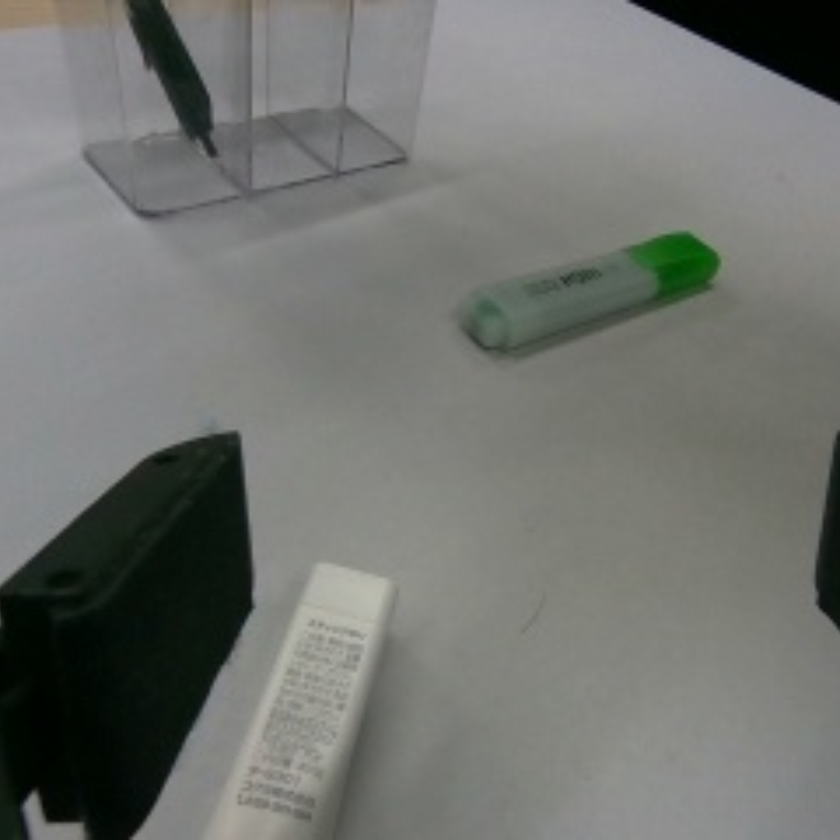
Would you mind estimating how wide the green-capped highlighter at (x=589, y=292) is? ~2.2 centimetres
Give me the depth of the dark pen at (x=169, y=71). ~24.5 centimetres
Could you figure out which of the green-capped highlighter at (x=589, y=292) and the white tube at (x=309, y=701) is farther away? the green-capped highlighter
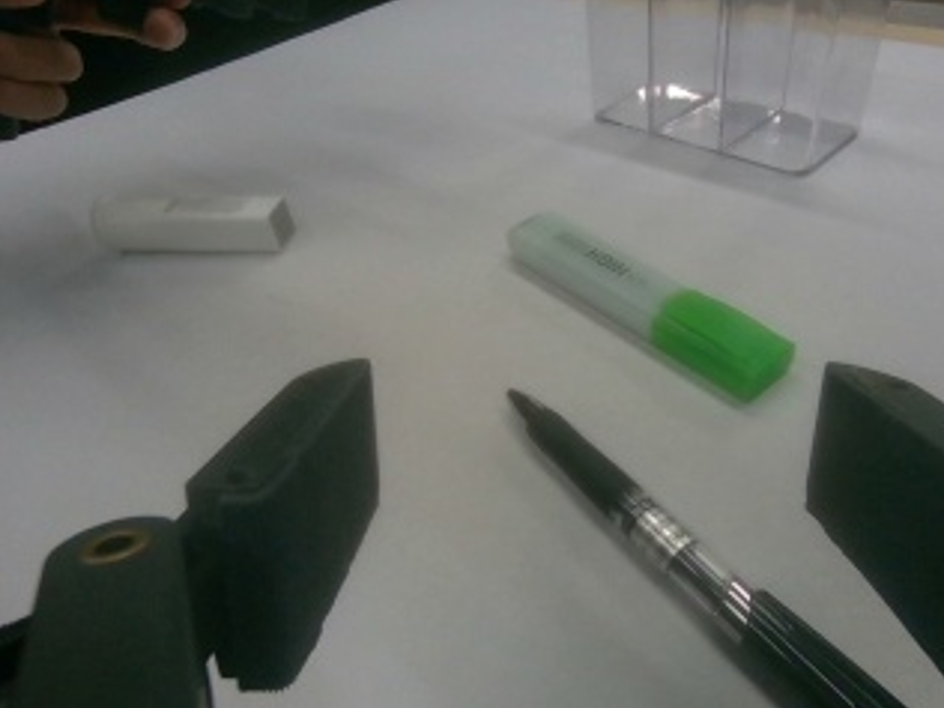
Would you mind estimating how wide the white block at (x=192, y=225) is? ~2.6 centimetres
Give me the depth of the white block at (x=192, y=225). ~29.0 centimetres
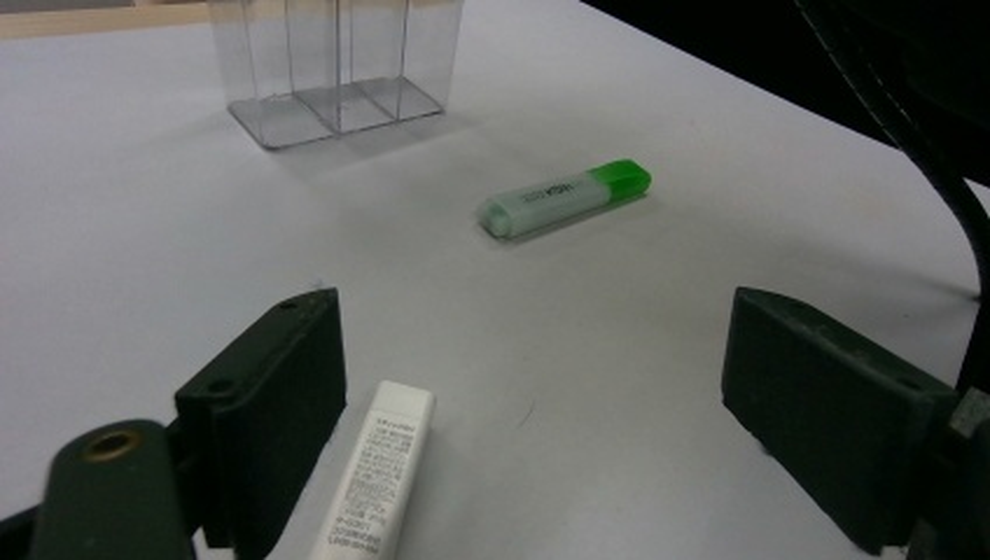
Would you mind estimating how wide the green highlighter at (x=566, y=199) is? ~2.3 centimetres
Give me the depth of the white eraser at (x=377, y=484). ~14.1 centimetres
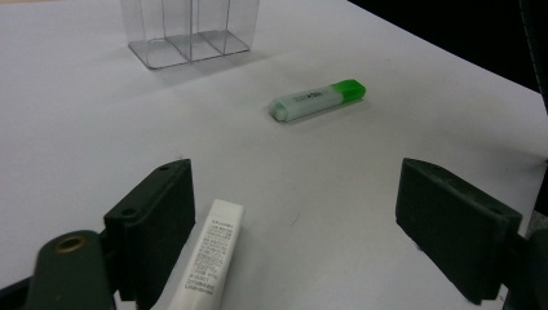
Give me the depth of the green highlighter at (x=317, y=98). ~27.3 centimetres
